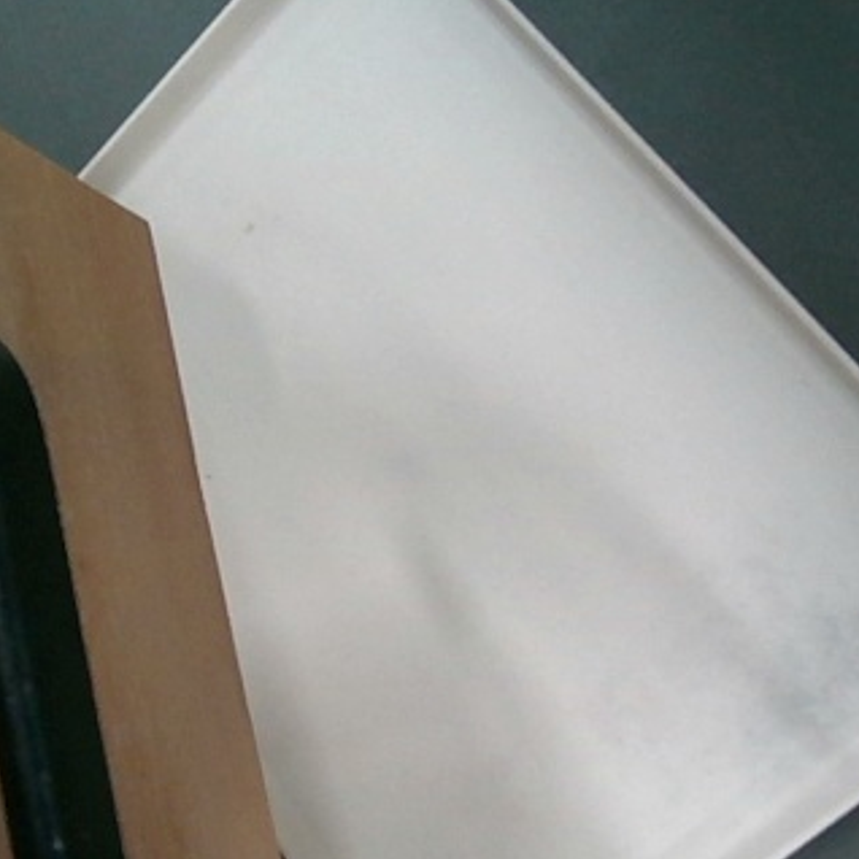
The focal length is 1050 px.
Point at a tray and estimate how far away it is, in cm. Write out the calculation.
Location: (552, 541)
Edge pixels: (108, 145), (781, 857)
Span in the image = √((781 − 108)² + (857 − 145)²) = 980 px
Real span ≈ 38.5 cm
Depth = focal length × real span ÷ span in the image = 1050 × 38.5 ÷ 980 = 41.2 cm
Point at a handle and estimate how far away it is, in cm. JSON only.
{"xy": [41, 706], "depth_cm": 12.1}
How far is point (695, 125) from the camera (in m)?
0.36
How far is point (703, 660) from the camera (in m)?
0.36
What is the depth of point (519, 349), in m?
0.38
